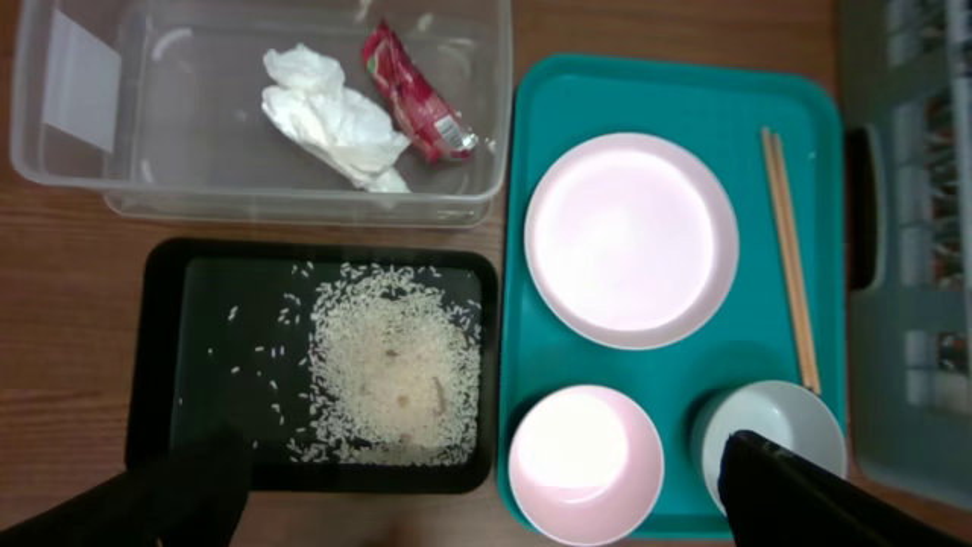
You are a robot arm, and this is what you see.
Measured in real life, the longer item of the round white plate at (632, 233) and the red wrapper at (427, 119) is the round white plate.
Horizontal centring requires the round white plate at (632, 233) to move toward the left.
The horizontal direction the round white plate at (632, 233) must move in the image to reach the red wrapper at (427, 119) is left.
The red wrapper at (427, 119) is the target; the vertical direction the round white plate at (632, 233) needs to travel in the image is up.
